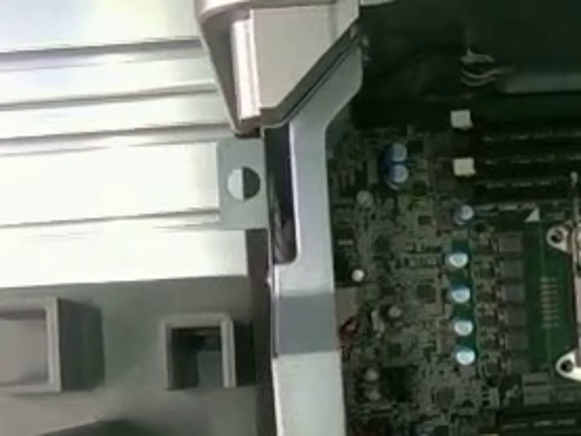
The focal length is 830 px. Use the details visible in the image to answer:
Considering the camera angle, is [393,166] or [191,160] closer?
[393,166]

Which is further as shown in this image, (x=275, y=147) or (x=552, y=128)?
(x=552, y=128)

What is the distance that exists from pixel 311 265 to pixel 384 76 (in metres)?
0.136

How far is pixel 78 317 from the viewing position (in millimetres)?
356

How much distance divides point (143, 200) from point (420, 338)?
13.9 centimetres

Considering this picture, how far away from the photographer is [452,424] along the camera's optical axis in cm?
34.5

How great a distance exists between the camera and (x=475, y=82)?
13.93 inches

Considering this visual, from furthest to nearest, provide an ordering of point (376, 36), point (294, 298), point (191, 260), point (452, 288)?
point (191, 260) > point (452, 288) > point (376, 36) > point (294, 298)

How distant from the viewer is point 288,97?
0.721 feet

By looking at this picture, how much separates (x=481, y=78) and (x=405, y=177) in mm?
51

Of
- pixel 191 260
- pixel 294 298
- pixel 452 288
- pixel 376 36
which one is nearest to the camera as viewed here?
pixel 294 298

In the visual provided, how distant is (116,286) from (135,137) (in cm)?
6.9

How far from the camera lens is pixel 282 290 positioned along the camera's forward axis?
22.2cm

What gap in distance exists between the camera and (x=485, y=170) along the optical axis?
14.16 inches

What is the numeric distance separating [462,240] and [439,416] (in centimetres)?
7.7

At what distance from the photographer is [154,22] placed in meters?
0.398

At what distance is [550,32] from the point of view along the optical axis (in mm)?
302

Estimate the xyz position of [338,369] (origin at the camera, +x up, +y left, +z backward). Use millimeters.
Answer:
(-37, -12, -201)

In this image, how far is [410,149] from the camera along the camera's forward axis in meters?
0.366

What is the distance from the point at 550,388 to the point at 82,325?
0.203 metres

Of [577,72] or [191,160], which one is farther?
[191,160]

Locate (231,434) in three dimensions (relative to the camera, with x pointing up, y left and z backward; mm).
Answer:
(-95, 26, -358)

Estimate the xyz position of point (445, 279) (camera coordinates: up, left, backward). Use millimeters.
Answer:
(-27, -67, -355)
